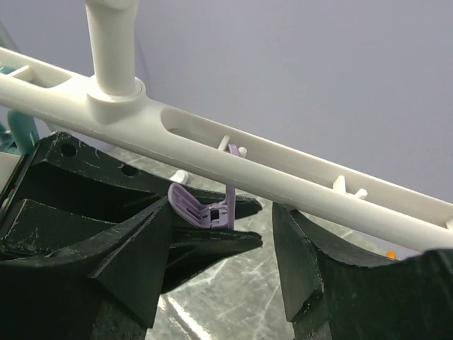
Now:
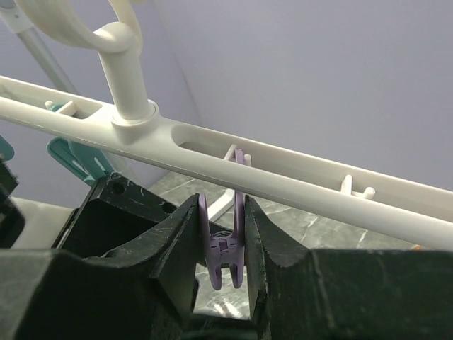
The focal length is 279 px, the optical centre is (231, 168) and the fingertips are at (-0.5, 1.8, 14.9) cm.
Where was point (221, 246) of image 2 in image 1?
[211, 218]
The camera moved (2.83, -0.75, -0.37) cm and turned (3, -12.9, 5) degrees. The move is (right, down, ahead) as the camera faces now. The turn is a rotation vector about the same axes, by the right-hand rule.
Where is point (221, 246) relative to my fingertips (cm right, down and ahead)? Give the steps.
Same point in image 1: (211, 218)
Lens distortion: small
Corrected for the turn = (211, 218) rotated by (-3, 12.9, -5) degrees = (279, 233)
Disparity in x = 279 - 221 = 58 px
Pixels from centre = 279 - 231 = 48 px
Depth = (focal length * move right - pixels from centre * move ahead) / disparity = (279 * 2.83 - 48 * (-0.37)) / 58 = (789.57 - (-17.76)) / 58 = 807.33 / 58 = 13.9 cm
Right of the camera = (x - centre x) * depth / focal length = (221 - 231) * 13.9 / 279 = -0.5 cm
Down from the camera = (y - centre y) * depth / focal length = (246 - 168) * 13.9 / 279 = 3.9 cm
From the fingertips = (right, down, depth) - fingertips = (-0.5, 3.9, 13.9) - (-0.5, 1.8, 14.9) = (0.0, 2.1, -1.0) cm
If I closed now, would that point be between the fingertips? yes
